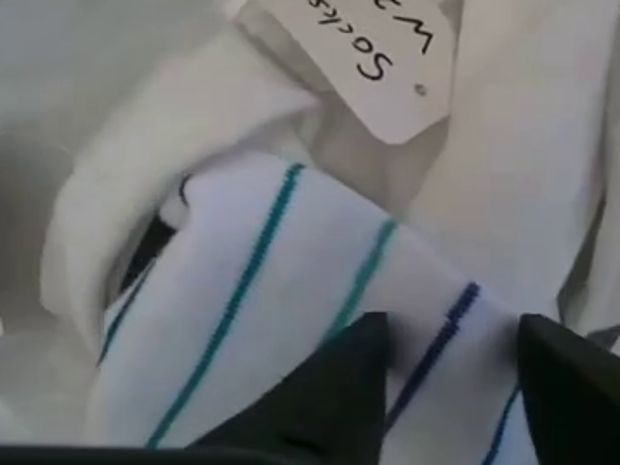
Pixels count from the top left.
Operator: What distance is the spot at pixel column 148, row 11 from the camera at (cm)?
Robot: About 13.8 centimetres from the camera.
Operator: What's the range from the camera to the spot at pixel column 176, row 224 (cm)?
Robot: The spot at pixel column 176, row 224 sits about 11.6 centimetres away.
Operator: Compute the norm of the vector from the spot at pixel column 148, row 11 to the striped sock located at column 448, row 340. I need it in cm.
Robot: Best guess: 10.3 centimetres.
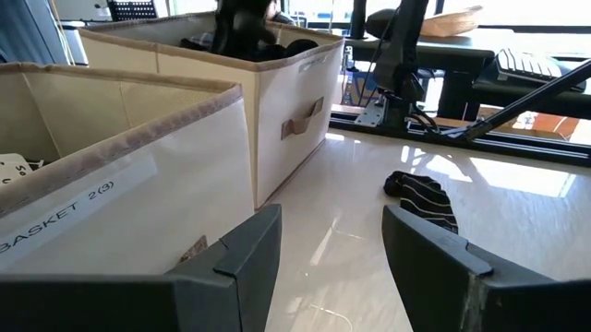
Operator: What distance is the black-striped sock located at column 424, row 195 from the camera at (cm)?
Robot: About 43.3 centimetres from the camera.
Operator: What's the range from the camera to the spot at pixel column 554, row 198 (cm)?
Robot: The spot at pixel column 554, row 198 sits about 47.1 centimetres away.
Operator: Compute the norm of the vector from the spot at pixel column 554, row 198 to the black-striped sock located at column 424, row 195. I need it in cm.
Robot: Best guess: 22.8 centimetres.
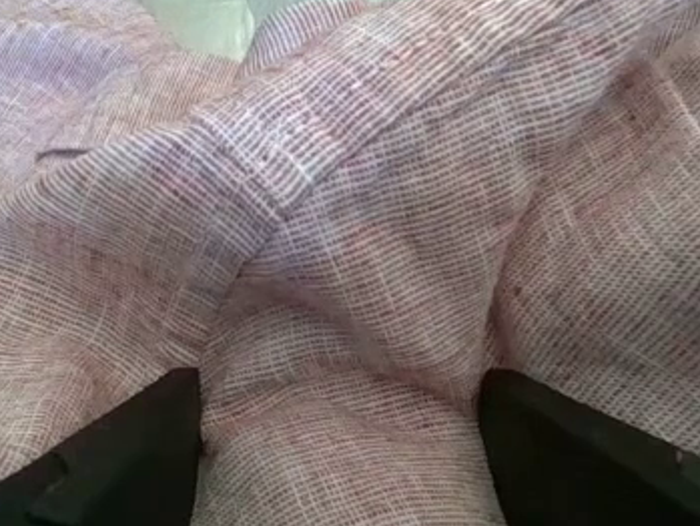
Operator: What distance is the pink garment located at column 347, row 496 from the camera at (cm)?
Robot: About 8.9 centimetres from the camera.
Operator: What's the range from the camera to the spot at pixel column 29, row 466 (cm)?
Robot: The spot at pixel column 29, row 466 sits about 6.6 centimetres away.
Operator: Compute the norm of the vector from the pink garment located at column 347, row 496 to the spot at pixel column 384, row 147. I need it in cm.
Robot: Best guess: 4.8 centimetres.
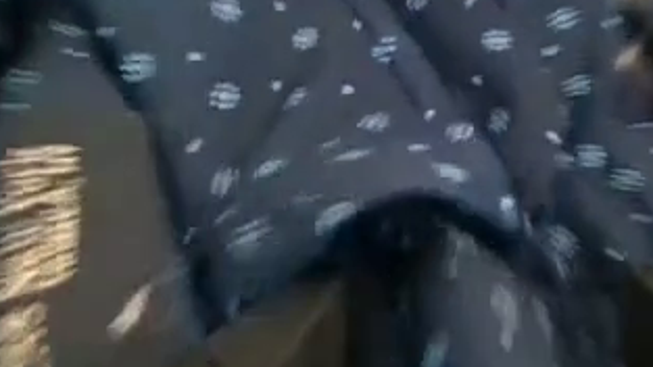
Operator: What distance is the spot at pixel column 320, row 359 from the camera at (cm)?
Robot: About 8.7 centimetres from the camera.
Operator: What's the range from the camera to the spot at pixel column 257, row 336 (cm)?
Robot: The spot at pixel column 257, row 336 sits about 7.9 centimetres away.
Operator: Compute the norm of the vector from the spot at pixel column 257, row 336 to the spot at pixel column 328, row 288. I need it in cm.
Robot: Best guess: 1.6 centimetres.
